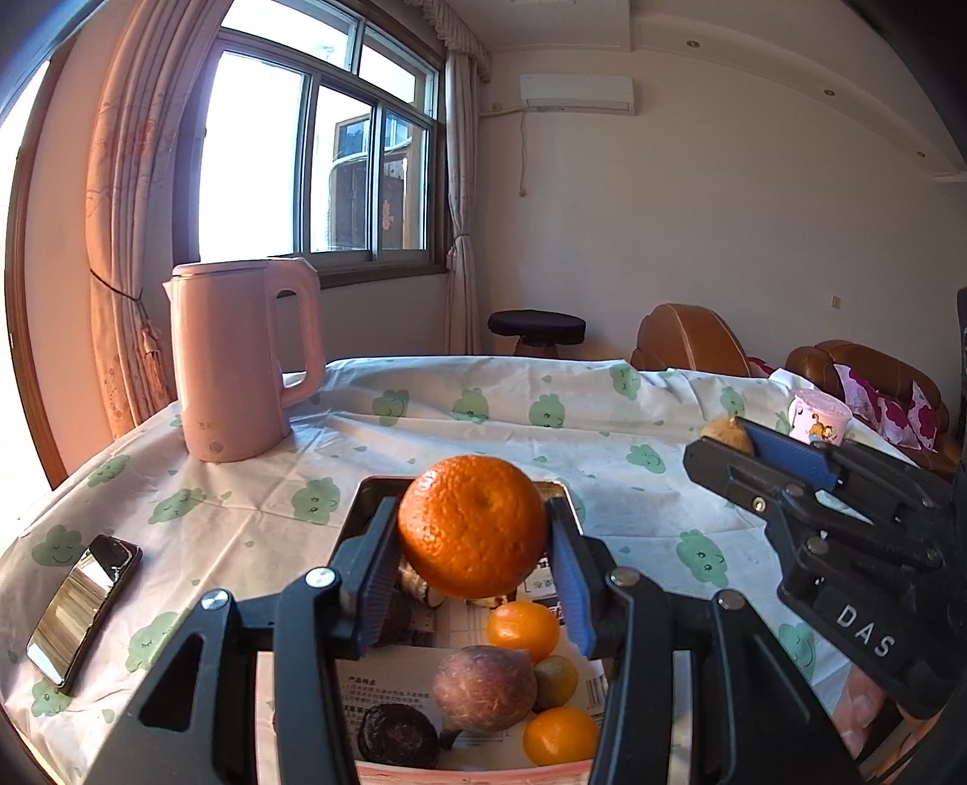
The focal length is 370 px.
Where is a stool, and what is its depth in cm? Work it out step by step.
Pixel: (542, 331)
Edge pixels: (489, 329), (584, 338)
Apparent size = sqrt((584 - 489)^2 + (338 - 329)^2) = 95 px
True size ≈ 56.4 cm
Distance from the camera = focal length * true size / apparent size = 370 * 56.4 / 95 = 219.7 cm
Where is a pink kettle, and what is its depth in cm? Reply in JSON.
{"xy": [233, 396], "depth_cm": 32.9}
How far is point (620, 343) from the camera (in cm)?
240.3
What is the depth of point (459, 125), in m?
1.795
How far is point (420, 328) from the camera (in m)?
2.150
